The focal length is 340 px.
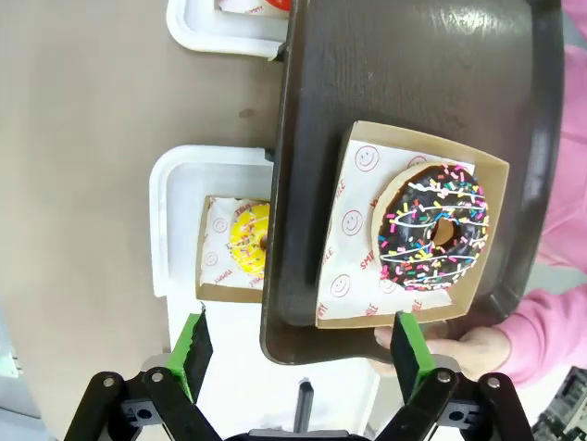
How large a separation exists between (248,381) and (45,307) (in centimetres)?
32.4

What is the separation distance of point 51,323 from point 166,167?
0.942 ft

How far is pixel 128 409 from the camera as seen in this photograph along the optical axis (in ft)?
0.27

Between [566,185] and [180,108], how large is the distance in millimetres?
542

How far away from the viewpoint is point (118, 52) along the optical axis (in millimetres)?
310

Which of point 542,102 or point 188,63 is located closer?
point 542,102

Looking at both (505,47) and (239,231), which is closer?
(505,47)

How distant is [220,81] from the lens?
356 mm

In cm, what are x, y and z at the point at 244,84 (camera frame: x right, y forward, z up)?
(-5.6, 36.5, 15.8)

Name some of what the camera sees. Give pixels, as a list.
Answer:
- sprinkled donut (433, 228)

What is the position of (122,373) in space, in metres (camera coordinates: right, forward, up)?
(-0.257, 0.419, -0.229)

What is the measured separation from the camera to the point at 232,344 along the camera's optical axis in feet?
1.48

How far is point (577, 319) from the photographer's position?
0.30 m

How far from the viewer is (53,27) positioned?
0.892ft

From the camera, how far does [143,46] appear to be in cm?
31.7

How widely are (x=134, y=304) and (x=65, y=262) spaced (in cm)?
10.9

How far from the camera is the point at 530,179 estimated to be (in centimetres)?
28.4

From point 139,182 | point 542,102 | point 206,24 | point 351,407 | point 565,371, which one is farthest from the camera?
point 565,371
